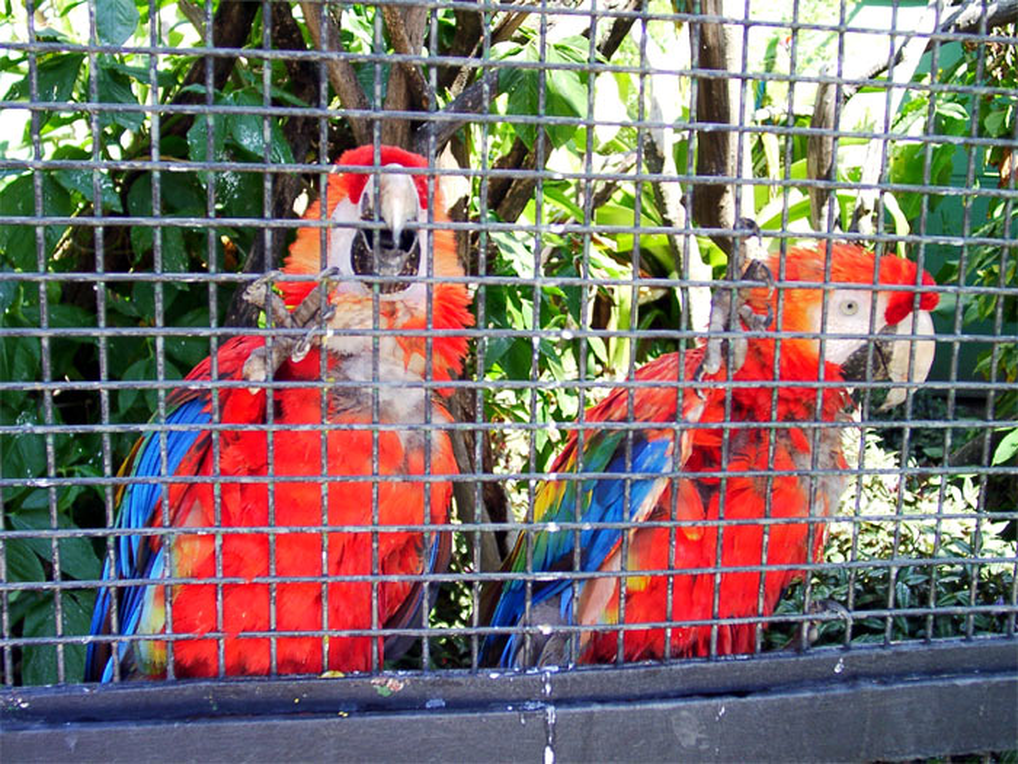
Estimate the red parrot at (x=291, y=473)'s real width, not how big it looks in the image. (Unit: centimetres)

Close to 20.6 cm.

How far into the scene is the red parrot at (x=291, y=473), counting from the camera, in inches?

That's 35.7 in.

